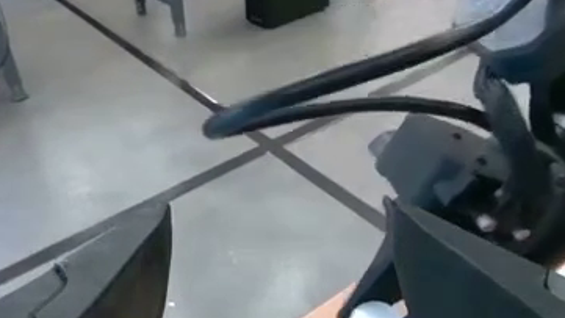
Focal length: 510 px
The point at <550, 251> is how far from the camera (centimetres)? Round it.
approximately 22 centimetres
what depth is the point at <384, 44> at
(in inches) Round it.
approximately 122 inches
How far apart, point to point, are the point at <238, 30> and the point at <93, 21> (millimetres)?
approximately 1123 millimetres
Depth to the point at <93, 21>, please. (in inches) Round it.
approximately 141 inches
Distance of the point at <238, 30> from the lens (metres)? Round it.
approximately 3.36 metres
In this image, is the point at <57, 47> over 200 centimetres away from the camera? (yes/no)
yes
